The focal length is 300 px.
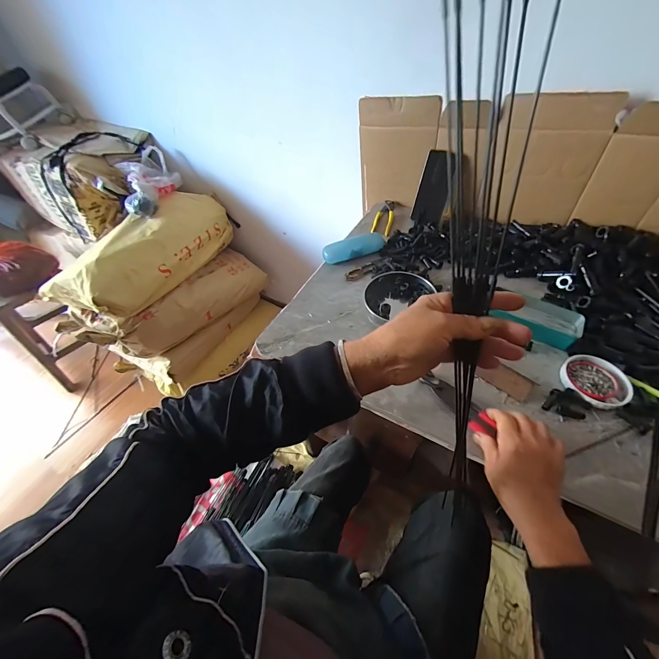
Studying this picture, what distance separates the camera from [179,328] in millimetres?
1134

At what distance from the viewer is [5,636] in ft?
0.410

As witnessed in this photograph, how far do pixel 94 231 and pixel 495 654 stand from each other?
80.00 inches

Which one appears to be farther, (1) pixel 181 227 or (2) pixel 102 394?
(2) pixel 102 394

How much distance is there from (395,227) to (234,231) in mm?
862

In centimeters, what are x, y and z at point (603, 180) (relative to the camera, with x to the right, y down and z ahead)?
(57.2, -31.2, 62.0)

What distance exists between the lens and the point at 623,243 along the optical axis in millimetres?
628

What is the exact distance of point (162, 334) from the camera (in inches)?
43.29

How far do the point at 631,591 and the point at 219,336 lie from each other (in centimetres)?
142.4

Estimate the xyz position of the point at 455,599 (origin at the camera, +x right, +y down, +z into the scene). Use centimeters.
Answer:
(19.7, 42.2, 46.4)

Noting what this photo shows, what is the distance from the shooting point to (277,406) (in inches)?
10.05

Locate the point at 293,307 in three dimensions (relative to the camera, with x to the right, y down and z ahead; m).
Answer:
(-0.075, -0.046, 0.616)

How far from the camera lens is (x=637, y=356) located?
0.496 meters

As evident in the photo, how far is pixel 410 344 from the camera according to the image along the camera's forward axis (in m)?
0.248

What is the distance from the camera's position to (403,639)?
41.5cm

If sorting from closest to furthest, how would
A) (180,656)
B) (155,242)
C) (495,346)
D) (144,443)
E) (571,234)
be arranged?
(180,656), (144,443), (495,346), (571,234), (155,242)

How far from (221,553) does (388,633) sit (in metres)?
0.268

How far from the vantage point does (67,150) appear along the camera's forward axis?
116.2cm

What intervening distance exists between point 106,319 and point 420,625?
116.2 centimetres

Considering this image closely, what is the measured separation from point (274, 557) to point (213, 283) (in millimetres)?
1014

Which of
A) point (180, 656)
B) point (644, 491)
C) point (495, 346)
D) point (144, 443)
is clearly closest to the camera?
point (180, 656)

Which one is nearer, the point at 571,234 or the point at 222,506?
the point at 571,234
